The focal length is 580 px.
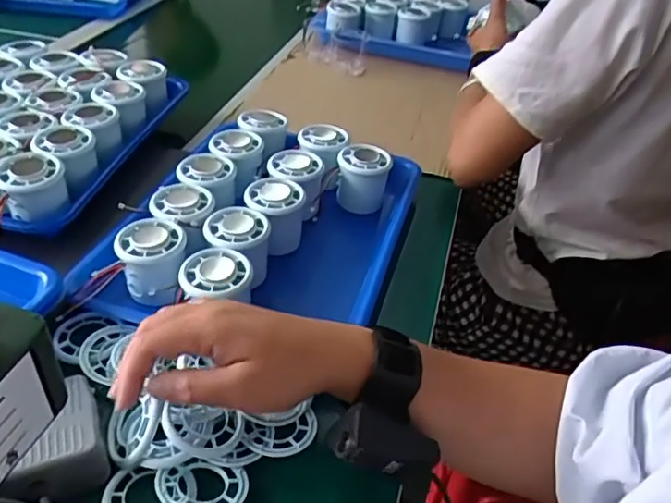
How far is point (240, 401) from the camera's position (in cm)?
33.5

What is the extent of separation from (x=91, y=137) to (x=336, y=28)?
54.7 cm

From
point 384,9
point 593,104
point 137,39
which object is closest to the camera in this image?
point 593,104

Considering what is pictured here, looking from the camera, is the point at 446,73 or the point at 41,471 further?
the point at 446,73

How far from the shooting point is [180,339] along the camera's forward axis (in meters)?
0.328

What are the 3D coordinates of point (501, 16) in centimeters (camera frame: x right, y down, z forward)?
(25.7, -36.4, 90.2)

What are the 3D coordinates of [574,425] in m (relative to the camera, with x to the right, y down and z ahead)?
(0.149, 0.109, 0.364)

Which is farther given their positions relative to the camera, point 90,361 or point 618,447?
point 90,361

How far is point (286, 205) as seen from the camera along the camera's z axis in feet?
1.772

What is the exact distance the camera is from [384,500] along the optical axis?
1.305 feet

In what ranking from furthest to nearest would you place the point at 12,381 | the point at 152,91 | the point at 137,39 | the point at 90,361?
the point at 137,39, the point at 152,91, the point at 90,361, the point at 12,381

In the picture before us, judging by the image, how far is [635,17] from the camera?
0.562m

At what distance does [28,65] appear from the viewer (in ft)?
2.266

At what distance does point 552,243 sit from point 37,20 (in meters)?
0.975

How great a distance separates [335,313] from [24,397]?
436 millimetres

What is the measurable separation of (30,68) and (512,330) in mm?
710

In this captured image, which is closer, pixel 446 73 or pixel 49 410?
pixel 49 410

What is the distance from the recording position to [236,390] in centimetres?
33.1

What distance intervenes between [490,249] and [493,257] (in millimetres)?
32

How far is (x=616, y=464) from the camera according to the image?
12.98 inches

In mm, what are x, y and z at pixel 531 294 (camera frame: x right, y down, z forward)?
(270, 59, 801)

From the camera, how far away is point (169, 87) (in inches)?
28.93

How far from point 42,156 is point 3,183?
0.047 meters
